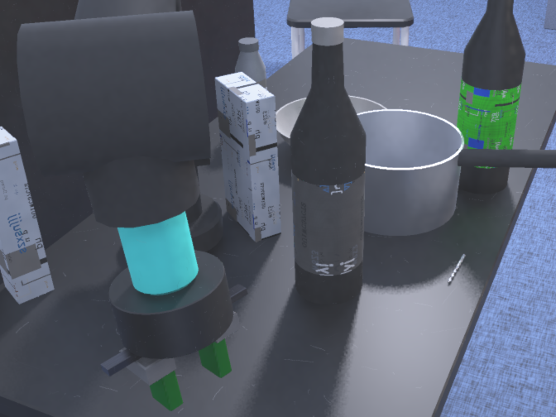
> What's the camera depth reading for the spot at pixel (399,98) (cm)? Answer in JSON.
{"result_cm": 127.1}
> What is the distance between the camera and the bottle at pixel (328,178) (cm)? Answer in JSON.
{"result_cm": 72.3}
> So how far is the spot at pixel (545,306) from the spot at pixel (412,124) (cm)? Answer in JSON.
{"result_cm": 110.6}
